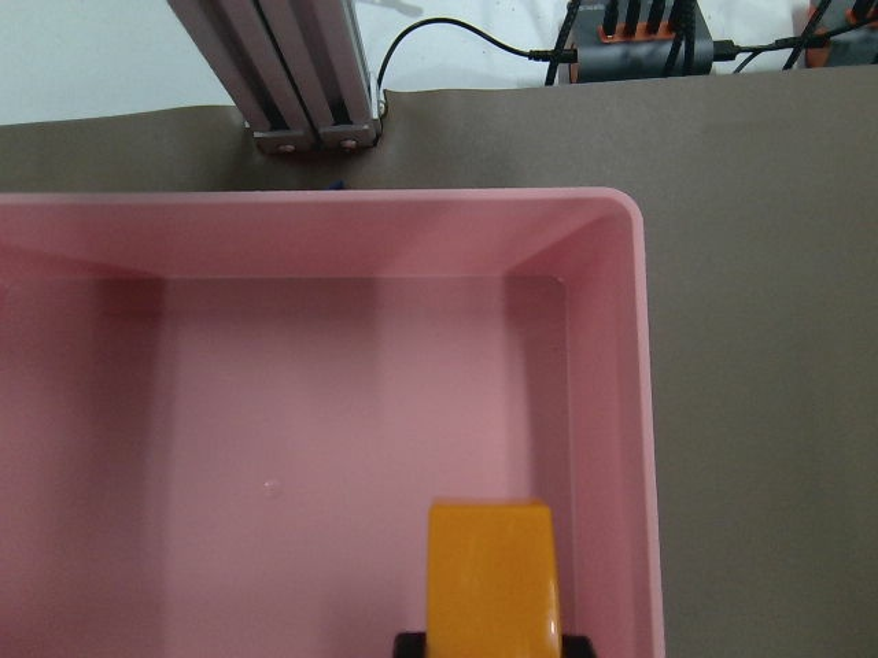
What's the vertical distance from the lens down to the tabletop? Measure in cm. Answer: 33.1 cm
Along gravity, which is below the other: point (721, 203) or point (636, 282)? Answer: point (721, 203)
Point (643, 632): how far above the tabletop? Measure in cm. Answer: 9.2 cm
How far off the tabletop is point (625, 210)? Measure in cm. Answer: 10.0 cm
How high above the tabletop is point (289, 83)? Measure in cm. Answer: 6.7 cm
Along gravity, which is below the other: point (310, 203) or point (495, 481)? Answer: point (495, 481)
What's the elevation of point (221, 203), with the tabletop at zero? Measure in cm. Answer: 9.8 cm
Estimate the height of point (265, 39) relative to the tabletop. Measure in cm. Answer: 10.1 cm
